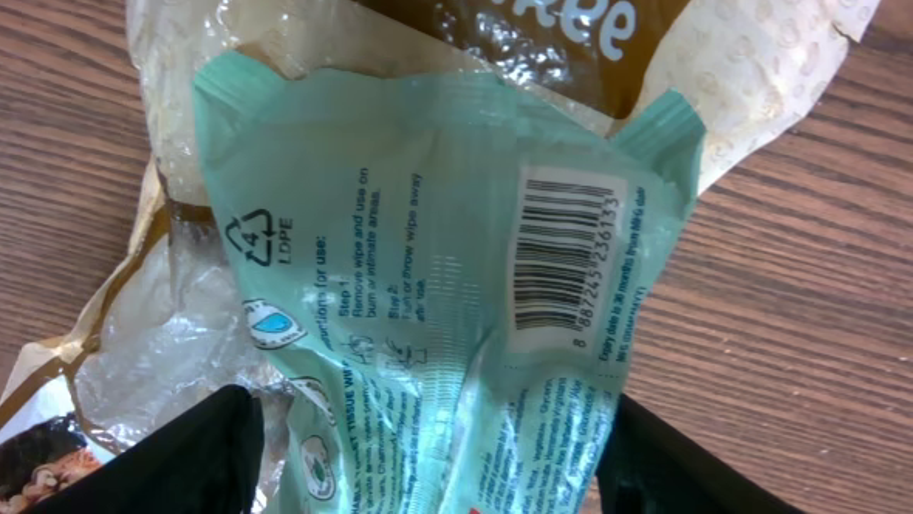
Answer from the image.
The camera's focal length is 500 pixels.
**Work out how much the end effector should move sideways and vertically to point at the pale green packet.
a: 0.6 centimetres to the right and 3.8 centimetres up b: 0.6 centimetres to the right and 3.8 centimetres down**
a

